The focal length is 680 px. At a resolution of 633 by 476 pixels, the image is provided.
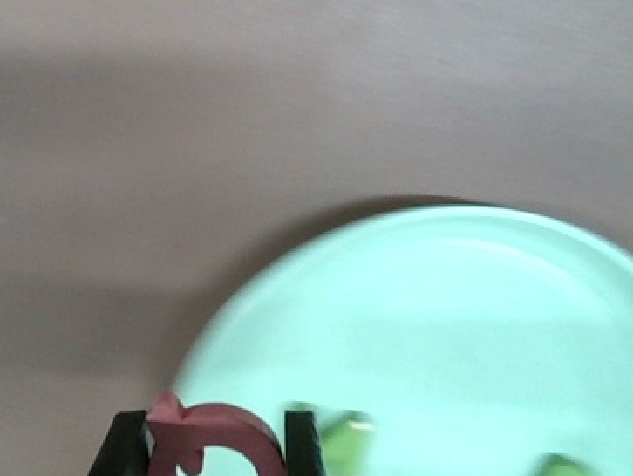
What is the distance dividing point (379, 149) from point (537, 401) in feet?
0.379

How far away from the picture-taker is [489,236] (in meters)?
0.242

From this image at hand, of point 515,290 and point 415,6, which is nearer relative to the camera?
point 415,6

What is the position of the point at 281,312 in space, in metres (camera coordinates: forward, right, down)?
(0.245, -0.013, 0.027)

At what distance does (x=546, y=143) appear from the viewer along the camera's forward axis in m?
0.245

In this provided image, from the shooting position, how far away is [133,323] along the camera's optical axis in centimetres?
24.8

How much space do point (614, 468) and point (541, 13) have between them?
0.574 ft

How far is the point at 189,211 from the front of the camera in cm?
23.9

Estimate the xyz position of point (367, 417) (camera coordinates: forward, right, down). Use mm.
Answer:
(263, 19, 68)

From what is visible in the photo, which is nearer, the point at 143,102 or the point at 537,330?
the point at 143,102

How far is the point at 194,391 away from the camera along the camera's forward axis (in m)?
0.236

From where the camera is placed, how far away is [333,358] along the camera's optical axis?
254 mm

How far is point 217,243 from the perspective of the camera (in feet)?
0.796

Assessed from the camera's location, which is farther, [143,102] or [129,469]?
[143,102]

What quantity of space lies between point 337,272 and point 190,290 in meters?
0.054

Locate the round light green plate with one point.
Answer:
(482,304)

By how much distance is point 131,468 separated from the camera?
0.457 feet

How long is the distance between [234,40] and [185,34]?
1.7cm
